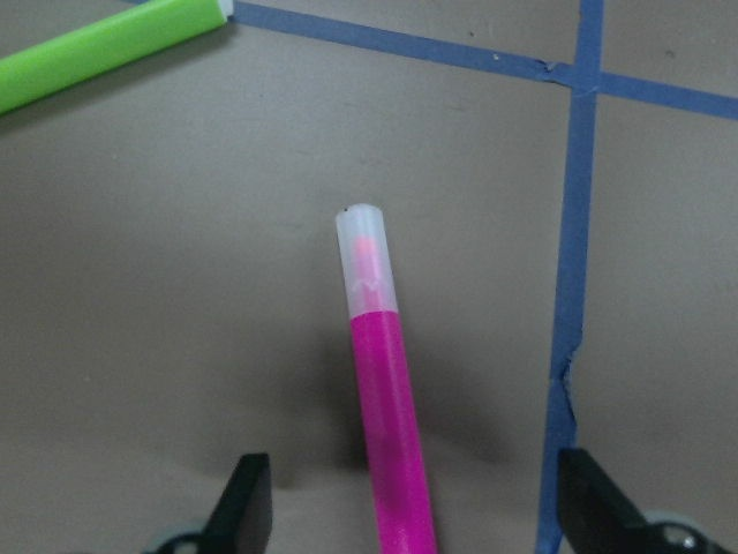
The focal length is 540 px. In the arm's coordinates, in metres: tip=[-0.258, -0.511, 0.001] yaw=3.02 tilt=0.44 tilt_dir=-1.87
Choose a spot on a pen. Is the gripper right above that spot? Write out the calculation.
Pen: pixel (383, 375)
Going straight down, the gripper lands at: (410, 470)
Offset right in the image ~ -0.008 m
Offset up in the image ~ 0.026 m
Image right, in the arm's axes = (cos(yaw), sin(yaw)) = (cos(3.02), sin(3.02)) = (-0.993, 0.121)
Image up, in the arm's axes = (-sin(yaw), cos(yaw)) = (-0.121, -0.993)
Move = offset right * image right + offset up * image up = -0.008 * (-0.993, 0.121) + 0.026 * (-0.121, -0.993) = (0.005, -0.027) m
New position = tip + move = (-0.258, -0.511) + (0.005, -0.027) = (-0.253, -0.538) m
Length of the move = sqrt(0.005**2 + (-0.027)**2) = 0.027 m
Lined up (within 0.02 m)? 0.027 >= 0.02, so no
